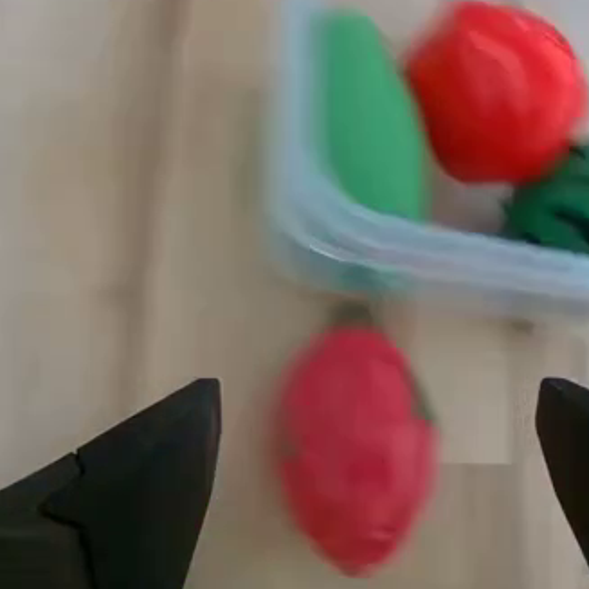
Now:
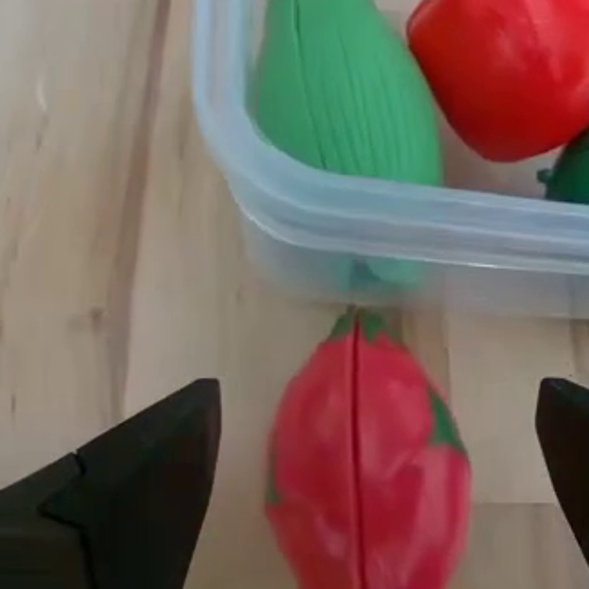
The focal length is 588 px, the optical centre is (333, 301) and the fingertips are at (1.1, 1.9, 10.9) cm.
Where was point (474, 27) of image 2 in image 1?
[464, 82]
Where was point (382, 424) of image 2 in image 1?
[373, 401]
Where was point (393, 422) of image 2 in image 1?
[381, 402]
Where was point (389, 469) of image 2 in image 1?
[377, 438]
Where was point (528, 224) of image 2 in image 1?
[504, 260]
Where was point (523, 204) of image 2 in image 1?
[502, 243]
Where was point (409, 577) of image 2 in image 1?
[387, 517]
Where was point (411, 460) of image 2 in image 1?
[394, 432]
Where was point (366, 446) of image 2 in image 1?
[358, 419]
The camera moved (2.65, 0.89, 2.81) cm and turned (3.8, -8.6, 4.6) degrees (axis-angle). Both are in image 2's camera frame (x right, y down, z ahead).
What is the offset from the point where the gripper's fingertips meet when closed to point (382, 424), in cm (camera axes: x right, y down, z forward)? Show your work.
In image 1: (373, 401)
Lens distortion: small
Without the rotation = (373, 401) rotated by (-3.8, 8.6, -4.6) degrees = (474, 437)
Disparity in x = 474 - 382 = 92 px
Pixels from centre = 474 - 333 = 141 px
Depth = (focal length * move right - pixels from centre * move ahead) / disparity = (588 * 2.65 - 141 * 2.81) / 92 = (1558.2 - 396.21) / 92 = 1161.99 / 92 = 12.6 cm
Right of the camera = (x - centre x) * depth / focal length = (382 - 333) * 12.6 / 588 = 1.1 cm
Down from the camera = (y - centre y) * depth / focal length = (424 - 301) * 12.6 / 588 = 2.6 cm
Offset = (right, down, depth) - fingertips = (1.1, 2.6, 12.6) - (1.1, 1.9, 10.9) = (0.0, 0.7, 1.7) cm
Is that point where the fingertips would close? maybe
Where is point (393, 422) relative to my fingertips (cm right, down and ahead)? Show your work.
In image 1: (381, 402)
Lens distortion: small
Without the rotation = (381, 402) rotated by (-3.8, 8.6, -4.6) degrees = (483, 438)
Disparity in x = 483 - 393 = 90 px
Pixels from centre = 483 - 333 = 150 px
Depth = (focal length * move right - pixels from centre * move ahead) / disparity = (588 * 2.65 - 150 * 2.81) / 90 = (1558.2 - 421.5) / 90 = 1136.7 / 90 = 12.6 cm
Right of the camera = (x - centre x) * depth / focal length = (393 - 333) * 12.6 / 588 = 1.3 cm
Down from the camera = (y - centre y) * depth / focal length = (422 - 301) * 12.6 / 588 = 2.6 cm
Offset = (right, down, depth) - fingertips = (1.3, 2.6, 12.6) - (1.1, 1.9, 10.9) = (0.2, 0.7, 1.7) cm
Is that point where the fingertips would close? maybe
